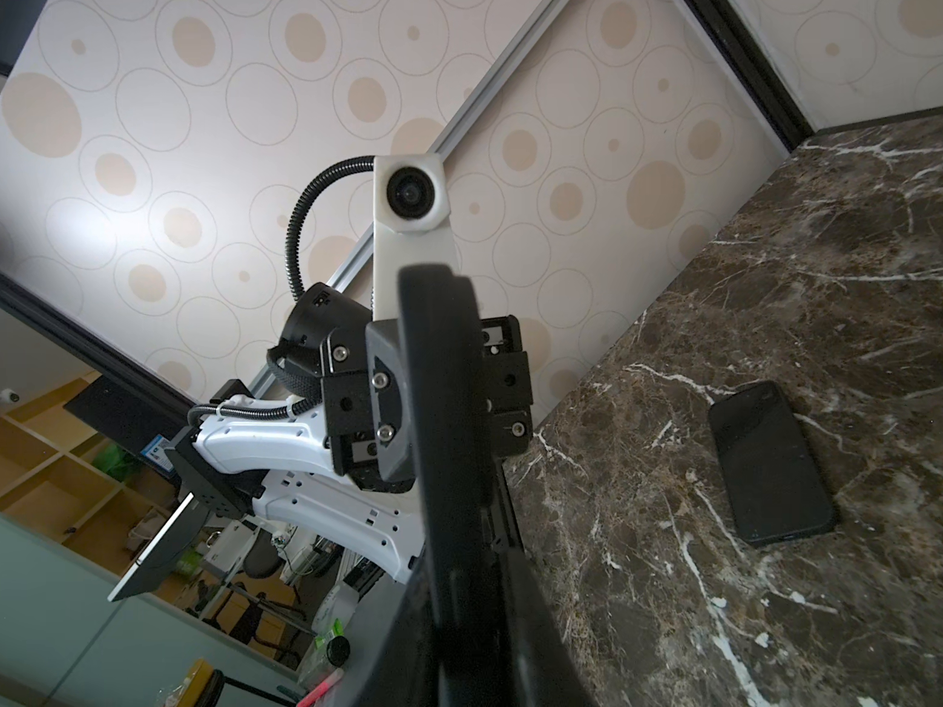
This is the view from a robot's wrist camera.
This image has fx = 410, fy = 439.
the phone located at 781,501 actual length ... 5.8 inches.
